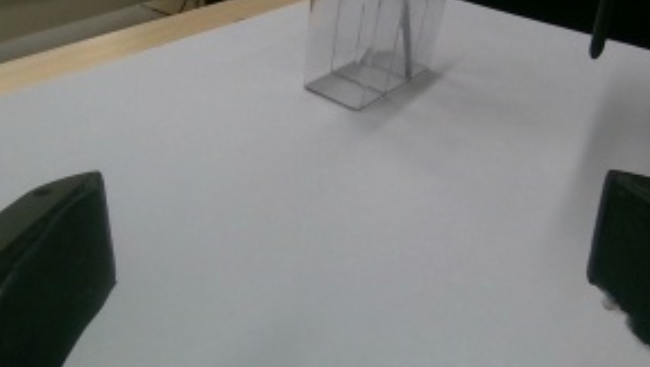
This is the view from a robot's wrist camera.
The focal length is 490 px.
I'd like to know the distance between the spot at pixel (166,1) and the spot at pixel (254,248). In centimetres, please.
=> The spot at pixel (166,1) and the spot at pixel (254,248) are 180.0 centimetres apart.
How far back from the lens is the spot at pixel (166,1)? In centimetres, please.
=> From where the picture was taken, the spot at pixel (166,1) is about 181.0 centimetres away.
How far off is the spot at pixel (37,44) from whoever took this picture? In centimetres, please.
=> In this image, the depth of the spot at pixel (37,44) is roughly 145.1 centimetres.
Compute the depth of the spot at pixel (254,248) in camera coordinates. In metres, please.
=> The distance between the lens and the spot at pixel (254,248) is 0.266 metres.
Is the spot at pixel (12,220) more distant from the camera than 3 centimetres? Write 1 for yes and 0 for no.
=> 1
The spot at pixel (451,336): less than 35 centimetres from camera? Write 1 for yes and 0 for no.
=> 1
